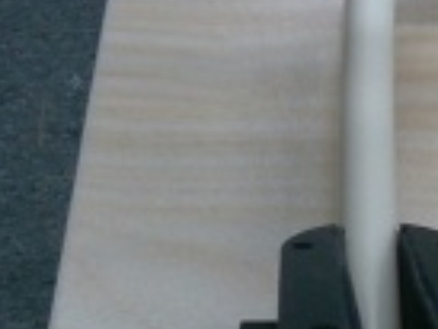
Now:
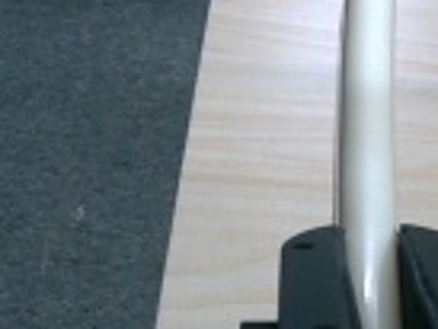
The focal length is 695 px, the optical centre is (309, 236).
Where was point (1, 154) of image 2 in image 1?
out of view
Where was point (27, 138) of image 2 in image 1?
[11, 5]
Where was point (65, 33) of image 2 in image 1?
out of view
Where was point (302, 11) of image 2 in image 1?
out of view
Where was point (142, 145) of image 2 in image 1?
hidden
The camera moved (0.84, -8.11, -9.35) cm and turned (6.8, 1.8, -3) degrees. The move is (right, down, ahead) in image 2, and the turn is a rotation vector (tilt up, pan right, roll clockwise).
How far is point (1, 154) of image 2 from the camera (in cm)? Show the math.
Match in image 1: out of view, so can't triangulate
Depth by eye ≈ 107.4 cm
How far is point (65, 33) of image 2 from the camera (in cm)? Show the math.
Match in image 1: out of view, so can't triangulate
Depth by eye ≈ 123.5 cm
